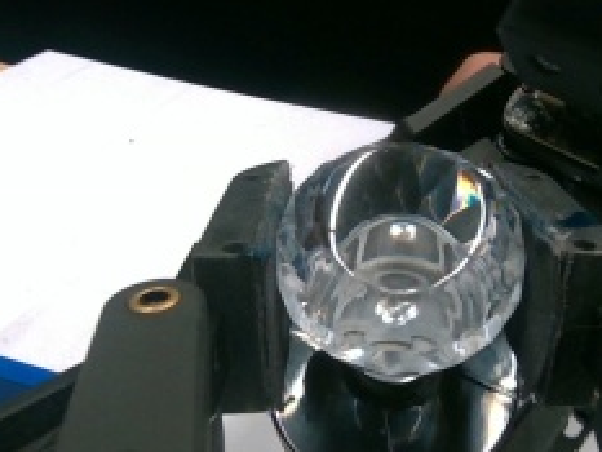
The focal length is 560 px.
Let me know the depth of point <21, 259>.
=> About 315 mm
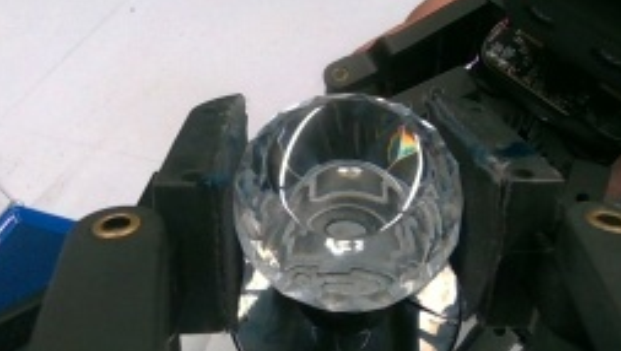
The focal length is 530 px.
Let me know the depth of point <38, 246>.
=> About 253 mm
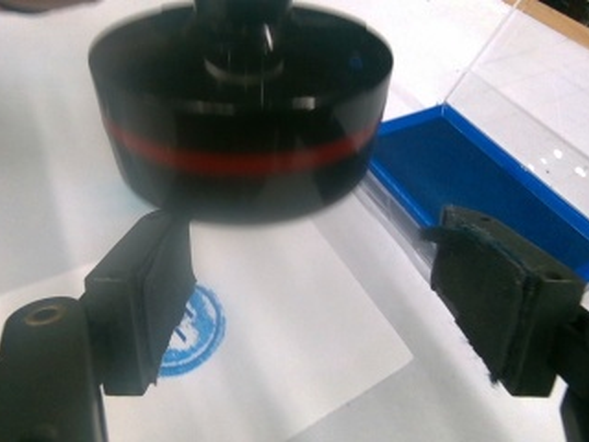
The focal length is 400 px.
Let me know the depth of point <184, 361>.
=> About 158 mm
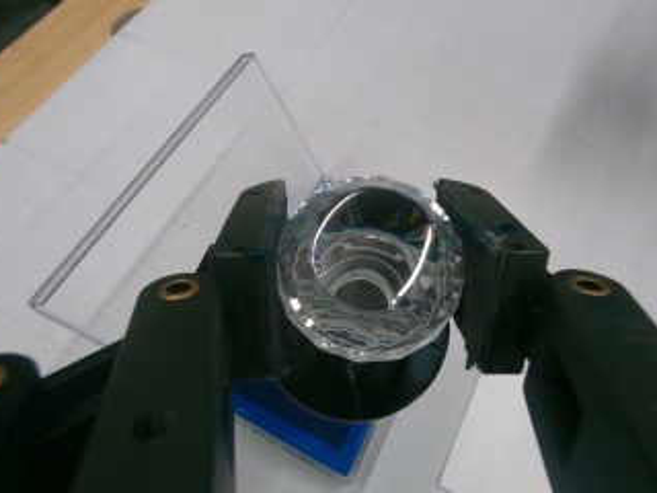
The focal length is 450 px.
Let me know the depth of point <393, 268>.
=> About 96 mm
